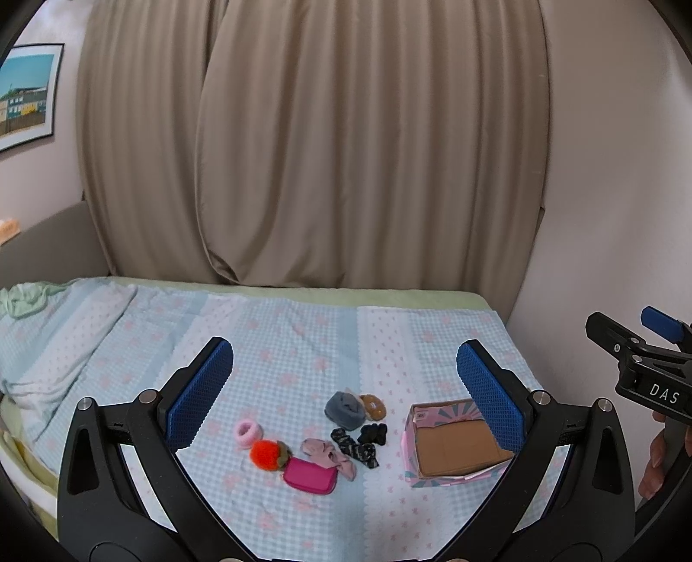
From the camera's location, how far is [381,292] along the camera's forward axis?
41.12 inches

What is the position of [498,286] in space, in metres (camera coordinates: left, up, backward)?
(-0.661, -0.068, -1.009)

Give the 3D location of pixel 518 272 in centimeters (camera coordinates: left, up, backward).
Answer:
(-73.5, -0.8, -95.4)

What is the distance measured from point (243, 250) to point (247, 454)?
0.69 metres

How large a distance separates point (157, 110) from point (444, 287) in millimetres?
1406

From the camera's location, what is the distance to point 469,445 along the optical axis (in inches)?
16.78

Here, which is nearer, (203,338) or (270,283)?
(203,338)

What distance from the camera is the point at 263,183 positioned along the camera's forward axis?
0.82m

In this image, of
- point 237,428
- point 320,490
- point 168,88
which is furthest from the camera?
point 168,88

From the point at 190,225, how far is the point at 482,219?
1.16 meters

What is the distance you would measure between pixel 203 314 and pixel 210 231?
0.996ft

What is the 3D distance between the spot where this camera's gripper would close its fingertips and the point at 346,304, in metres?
0.83

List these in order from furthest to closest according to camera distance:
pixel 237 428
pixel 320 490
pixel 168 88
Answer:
pixel 168 88, pixel 237 428, pixel 320 490

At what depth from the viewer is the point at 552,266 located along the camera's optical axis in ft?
2.51

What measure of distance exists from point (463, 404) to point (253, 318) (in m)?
0.69

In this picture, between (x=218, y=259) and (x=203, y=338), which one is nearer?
(x=203, y=338)

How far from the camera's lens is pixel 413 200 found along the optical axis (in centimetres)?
90.4

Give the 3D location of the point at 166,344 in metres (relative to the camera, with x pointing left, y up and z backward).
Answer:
(0.565, -0.234, -0.677)

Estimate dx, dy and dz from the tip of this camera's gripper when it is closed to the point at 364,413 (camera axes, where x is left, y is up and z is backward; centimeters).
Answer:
(-4.3, -28.2, -39.5)

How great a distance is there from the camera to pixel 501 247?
3.114 feet

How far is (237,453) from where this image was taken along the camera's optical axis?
1.408 ft

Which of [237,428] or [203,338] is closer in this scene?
[237,428]

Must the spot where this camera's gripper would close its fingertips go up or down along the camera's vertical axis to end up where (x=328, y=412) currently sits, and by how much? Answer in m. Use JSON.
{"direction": "down", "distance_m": 0.275}

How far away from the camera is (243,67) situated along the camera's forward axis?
0.63 metres

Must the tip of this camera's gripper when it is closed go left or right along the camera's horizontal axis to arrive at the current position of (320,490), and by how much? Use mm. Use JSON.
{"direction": "left", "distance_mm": 45}

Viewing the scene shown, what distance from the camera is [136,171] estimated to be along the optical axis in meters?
0.80

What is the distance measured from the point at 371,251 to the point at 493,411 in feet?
3.05
